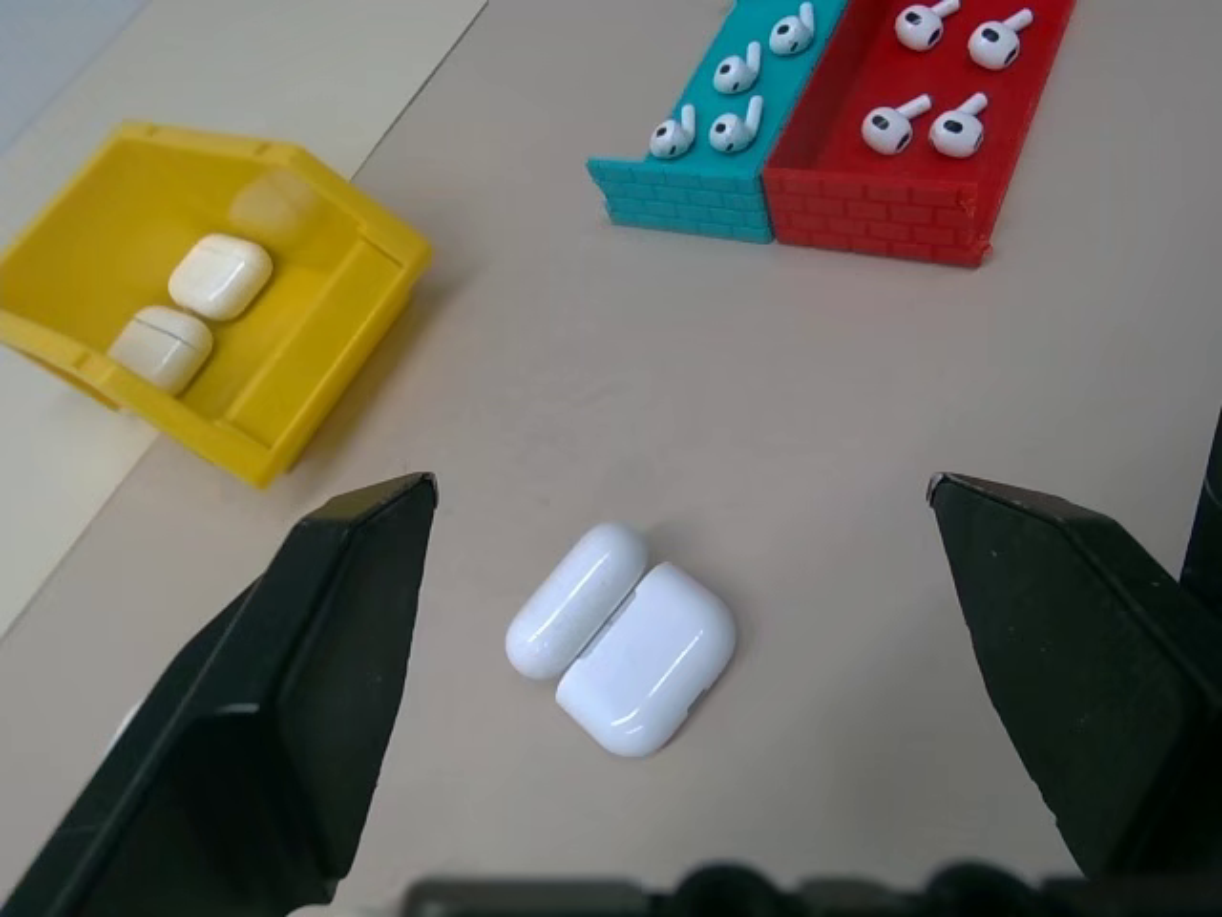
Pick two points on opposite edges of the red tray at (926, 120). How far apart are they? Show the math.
True span ≈ 7.7 cm
Endpoints: (811, 81), (1019, 152)
Span in pixels = √((1019 − 811)² + (152 − 81)²) = 220 px
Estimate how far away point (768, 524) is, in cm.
22.2
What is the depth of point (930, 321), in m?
0.24
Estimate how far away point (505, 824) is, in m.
0.20
